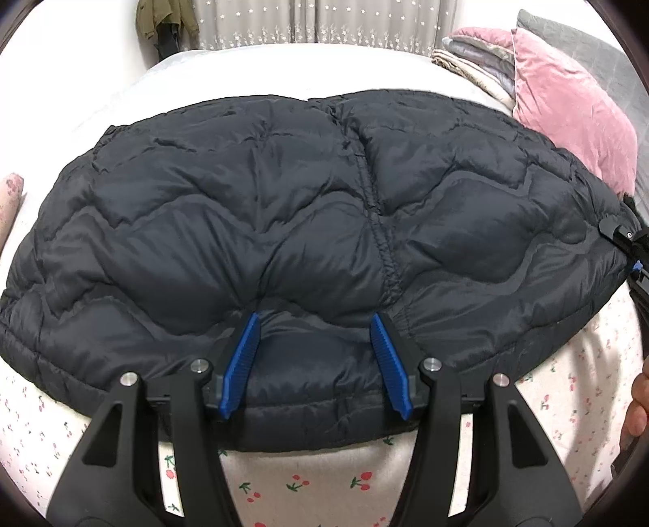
Depth comparison of the spot at pixel <224, 348> and the spot at pixel <406, 217>: the farther is the spot at pixel <406, 217>.
Depth comparison of the spot at pixel <501, 390> and the spot at pixel <315, 166>: the farther is the spot at pixel <315, 166>.
Depth comparison of the spot at pixel <198, 67> and the spot at pixel <389, 80>: the farther is the spot at pixel <198, 67>.
The camera's distance to the spot at pixel <239, 288> comes out to 0.118 metres.
The straight-line distance between the spot at pixel <501, 390> and the spot at pixel <239, 288> is 0.118 metres.
